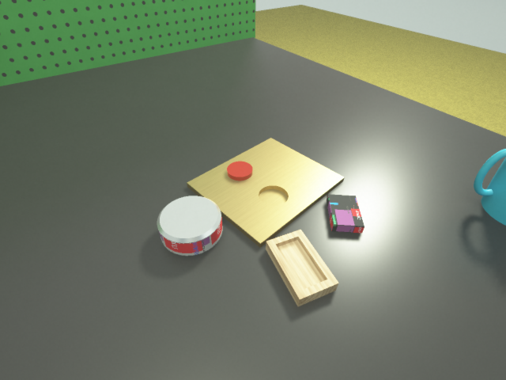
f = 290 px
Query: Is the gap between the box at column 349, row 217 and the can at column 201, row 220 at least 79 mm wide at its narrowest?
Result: yes
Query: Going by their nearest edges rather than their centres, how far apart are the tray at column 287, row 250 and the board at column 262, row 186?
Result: 6 mm
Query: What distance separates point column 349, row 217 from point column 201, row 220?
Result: 210 mm
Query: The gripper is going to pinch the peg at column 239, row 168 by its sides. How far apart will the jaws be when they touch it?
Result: 44 mm
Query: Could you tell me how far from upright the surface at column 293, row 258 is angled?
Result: 90°
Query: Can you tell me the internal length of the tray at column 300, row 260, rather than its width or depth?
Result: 69 mm
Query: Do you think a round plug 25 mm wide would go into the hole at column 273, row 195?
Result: yes
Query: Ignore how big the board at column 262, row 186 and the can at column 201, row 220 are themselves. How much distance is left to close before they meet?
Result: 8 mm
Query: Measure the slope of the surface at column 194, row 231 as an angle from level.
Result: 0°
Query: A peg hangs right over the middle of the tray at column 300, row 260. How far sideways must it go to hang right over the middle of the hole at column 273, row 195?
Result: 129 mm
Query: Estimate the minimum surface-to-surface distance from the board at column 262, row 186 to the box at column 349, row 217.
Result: 8 mm
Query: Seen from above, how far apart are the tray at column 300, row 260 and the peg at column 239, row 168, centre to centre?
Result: 200 mm
